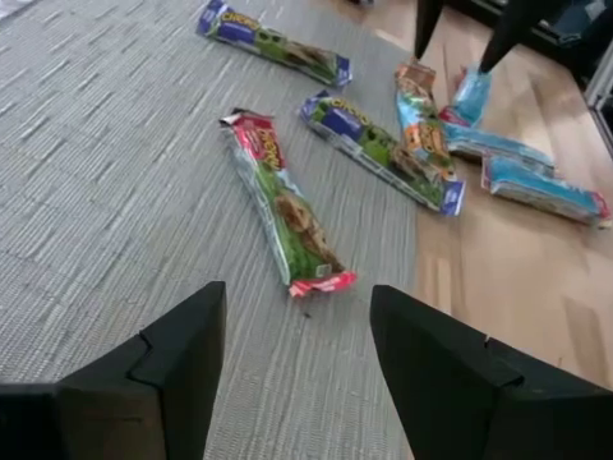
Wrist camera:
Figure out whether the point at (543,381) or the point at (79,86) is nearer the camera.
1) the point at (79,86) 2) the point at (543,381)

2) the point at (543,381)

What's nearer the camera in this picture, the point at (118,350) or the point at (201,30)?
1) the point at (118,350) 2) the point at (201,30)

1) the point at (118,350)

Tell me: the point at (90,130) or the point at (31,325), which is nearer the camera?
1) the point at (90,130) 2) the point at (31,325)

2) the point at (31,325)

